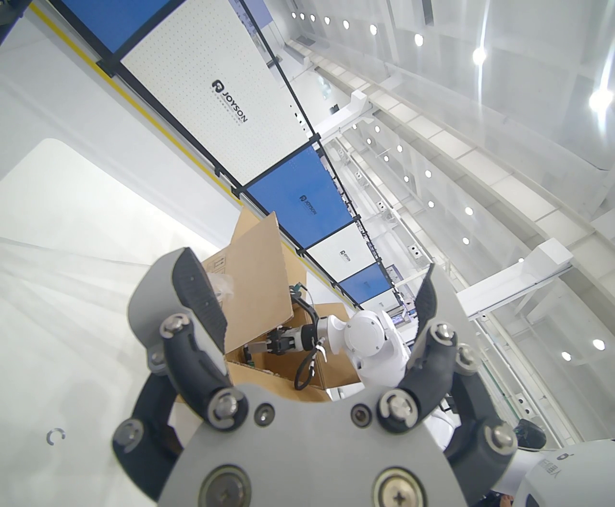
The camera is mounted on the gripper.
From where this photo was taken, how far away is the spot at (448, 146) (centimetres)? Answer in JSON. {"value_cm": 848.8}
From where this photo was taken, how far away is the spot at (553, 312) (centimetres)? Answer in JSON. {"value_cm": 716.8}
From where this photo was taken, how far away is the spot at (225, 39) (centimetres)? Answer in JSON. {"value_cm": 170.9}
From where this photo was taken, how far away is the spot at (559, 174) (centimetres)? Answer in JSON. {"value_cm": 611.4}
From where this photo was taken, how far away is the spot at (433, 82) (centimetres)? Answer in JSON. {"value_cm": 811.3}
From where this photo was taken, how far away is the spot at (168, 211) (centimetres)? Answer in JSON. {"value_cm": 151.5}
